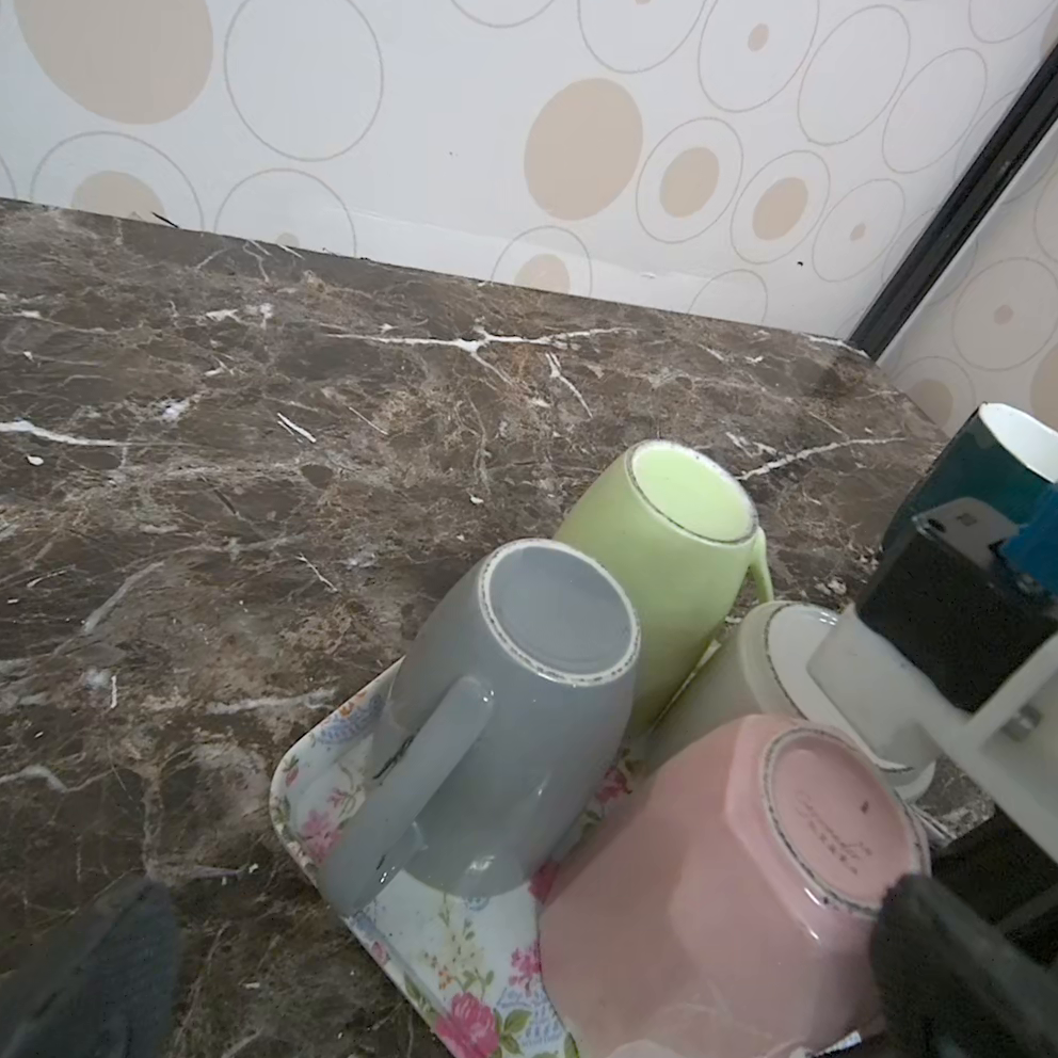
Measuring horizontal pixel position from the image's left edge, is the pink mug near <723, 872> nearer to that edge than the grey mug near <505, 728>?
No.
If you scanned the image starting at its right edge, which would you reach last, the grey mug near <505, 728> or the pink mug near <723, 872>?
The grey mug.
